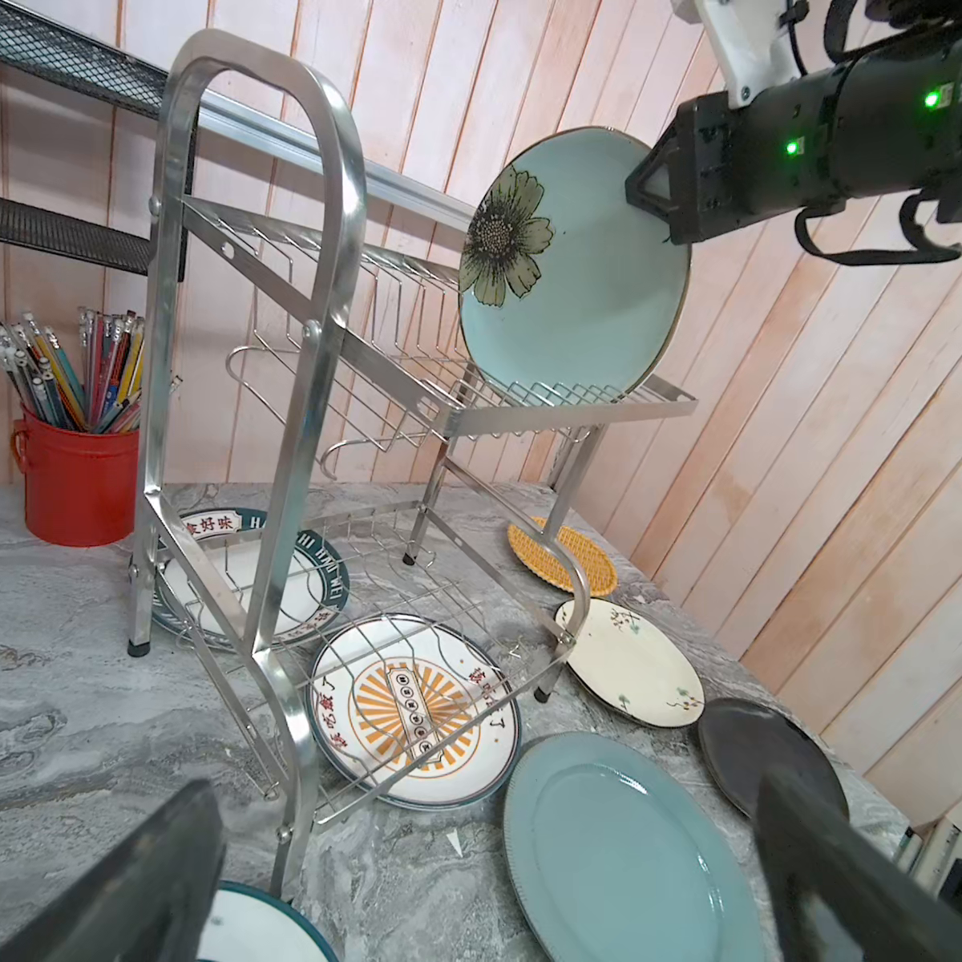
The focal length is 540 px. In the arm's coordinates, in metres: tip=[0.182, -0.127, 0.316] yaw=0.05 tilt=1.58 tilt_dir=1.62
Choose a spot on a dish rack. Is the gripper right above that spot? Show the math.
Dish rack: at (320, 333)
Spot straight below the gripper: below the image
Error right in the image ≈ -0.078 m
Error up in the image ≈ 0.173 m
Image right, in the arm's axes = (cos(yaw), sin(yaw)) = (cos(0.05), sin(0.05)) = (0.999, 0.050)
Image up, in the arm's axes = (-sin(yaw), cos(yaw)) = (-0.050, 0.999)
Move = error right * image right + error up * image up = -0.078 * (0.999, 0.050) + 0.173 * (-0.050, 0.999) = (-0.087, 0.169) m
Goal = tip + move = (0.182, -0.127) + (-0.087, 0.169) = (0.095, 0.042) m
Length of the move = sqrt((-0.087)^2 + 0.169^2) = 0.190 m
Lined up (within 0.02 m)? 0.190 >= 0.02, so no
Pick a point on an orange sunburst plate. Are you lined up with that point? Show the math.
Orange sunburst plate: at (414, 708)
Spot straight below the gripper: below the image
Error right in the image ≈ 0.039 m
Error up in the image ≈ 0.304 m
Image right, in the arm's axes = (cos(yaw), sin(yaw)) = (cos(0.05), sin(0.05)) = (0.999, 0.050)
Image up, in the arm's axes = (-sin(yaw), cos(yaw)) = (-0.050, 0.999)
Move = error right * image right + error up * image up = 0.039 * (0.999, 0.050) + 0.304 * (-0.050, 0.999) = (0.024, 0.306) m
Goal = tip + move = (0.182, -0.127) + (0.024, 0.306) = (0.206, 0.179) m
Length of the move = sqrt(0.024^2 + 0.306^2) = 0.307 m
Lined up (within 0.02 m)? 0.307 >= 0.02, so no
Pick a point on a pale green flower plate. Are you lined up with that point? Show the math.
Pale green flower plate: at (572, 275)
Spot straight below the gripper: below the image
Error right in the image ≈ 0.057 m
Error up in the image ≈ 0.403 m
Image right, in the arm's axes = (cos(yaw), sin(yaw)) = (cos(0.05), sin(0.05)) = (0.999, 0.050)
Image up, in the arm's axes = (-sin(yaw), cos(yaw)) = (-0.050, 0.999)
Move = error right * image right + error up * image up = 0.057 * (0.999, 0.050) + 0.403 * (-0.050, 0.999) = (0.037, 0.405) m
Goal = tip + move = (0.182, -0.127) + (0.037, 0.405) = (0.219, 0.278) m
Length of the move = sqrt(0.037^2 + 0.405^2) = 0.407 m
Lined up (within 0.02 m)? 0.407 >= 0.02, so no
